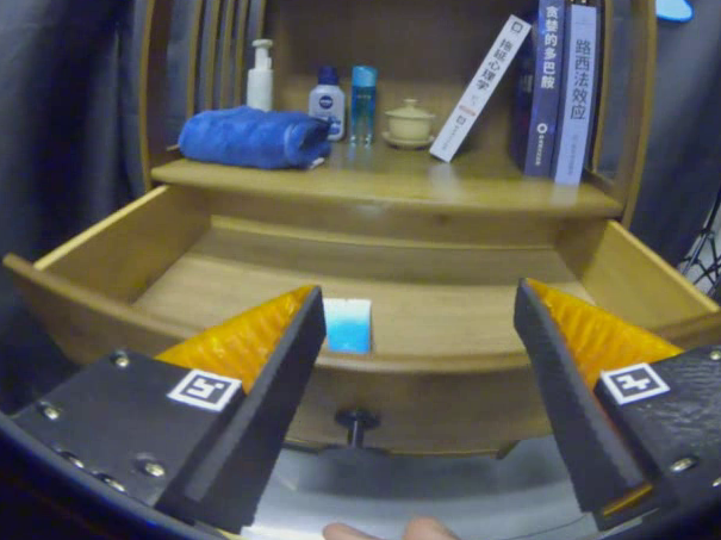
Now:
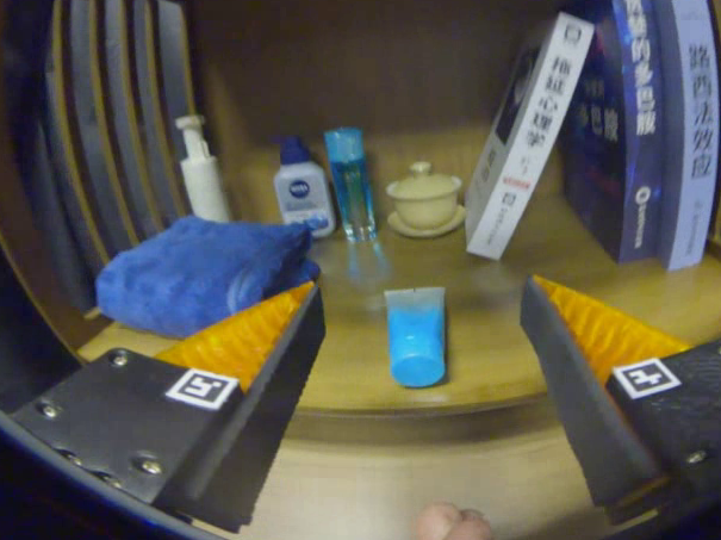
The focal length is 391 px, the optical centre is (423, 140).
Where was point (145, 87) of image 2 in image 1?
[240, 15]
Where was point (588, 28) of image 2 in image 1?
[527, 25]
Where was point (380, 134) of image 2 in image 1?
[389, 78]
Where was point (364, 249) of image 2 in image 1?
[360, 151]
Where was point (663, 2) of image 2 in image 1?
[569, 13]
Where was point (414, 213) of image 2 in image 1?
[399, 130]
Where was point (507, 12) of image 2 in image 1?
[492, 12]
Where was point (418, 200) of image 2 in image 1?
[404, 119]
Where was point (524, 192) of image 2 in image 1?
[471, 117]
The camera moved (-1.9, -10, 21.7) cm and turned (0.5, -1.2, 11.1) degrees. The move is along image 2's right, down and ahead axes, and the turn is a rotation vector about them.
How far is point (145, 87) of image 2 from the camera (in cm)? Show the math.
Same point in image 1: (240, 15)
Lens distortion: too large to triangulate
Depth ~ 34.9 cm
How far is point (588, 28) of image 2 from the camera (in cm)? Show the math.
Same point in image 1: (527, 25)
Lens distortion: too large to triangulate
Depth ~ 29.8 cm
